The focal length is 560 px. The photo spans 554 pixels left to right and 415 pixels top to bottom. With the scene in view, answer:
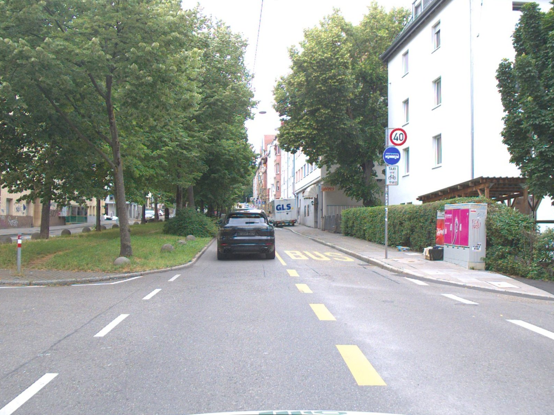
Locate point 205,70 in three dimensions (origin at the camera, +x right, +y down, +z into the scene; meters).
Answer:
(-1.83, -3.35, 14.33)

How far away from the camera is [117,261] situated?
1531 cm

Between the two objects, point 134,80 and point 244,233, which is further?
point 244,233

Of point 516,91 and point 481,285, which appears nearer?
point 481,285

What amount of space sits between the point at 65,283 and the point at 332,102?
2693 cm

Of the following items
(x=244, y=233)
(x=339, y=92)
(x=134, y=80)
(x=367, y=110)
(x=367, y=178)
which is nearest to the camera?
(x=134, y=80)

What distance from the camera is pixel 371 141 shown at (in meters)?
39.0

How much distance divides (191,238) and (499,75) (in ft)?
49.1

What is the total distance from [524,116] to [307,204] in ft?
138

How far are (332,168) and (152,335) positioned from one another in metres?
40.2

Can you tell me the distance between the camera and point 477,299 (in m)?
11.0

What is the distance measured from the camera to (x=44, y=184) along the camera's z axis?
18920 millimetres

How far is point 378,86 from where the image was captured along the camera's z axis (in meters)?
40.4

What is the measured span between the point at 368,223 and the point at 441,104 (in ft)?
22.2

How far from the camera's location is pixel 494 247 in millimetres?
15724

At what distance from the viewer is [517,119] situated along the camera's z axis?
16408 millimetres

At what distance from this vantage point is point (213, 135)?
1198 inches

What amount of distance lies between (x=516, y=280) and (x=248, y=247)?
25.9 feet

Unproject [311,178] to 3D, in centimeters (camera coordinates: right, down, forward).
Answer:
(329, -269, 5395)

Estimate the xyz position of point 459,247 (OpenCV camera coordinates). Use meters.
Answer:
(5.47, 1.13, 16.80)

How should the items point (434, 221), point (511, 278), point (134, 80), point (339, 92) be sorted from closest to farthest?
point (134, 80) → point (511, 278) → point (434, 221) → point (339, 92)

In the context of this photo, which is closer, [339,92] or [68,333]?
[68,333]

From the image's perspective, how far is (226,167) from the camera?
49603 mm
